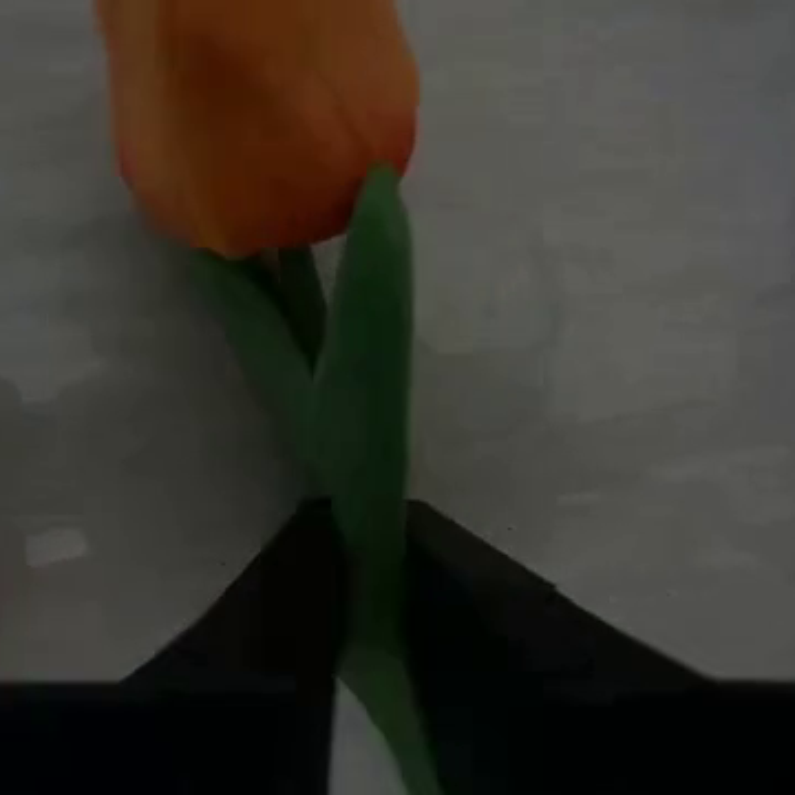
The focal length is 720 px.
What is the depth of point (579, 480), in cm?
11.8
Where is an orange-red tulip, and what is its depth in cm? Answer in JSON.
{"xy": [263, 87], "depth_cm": 6.9}
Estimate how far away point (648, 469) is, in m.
0.120
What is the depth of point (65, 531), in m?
0.105
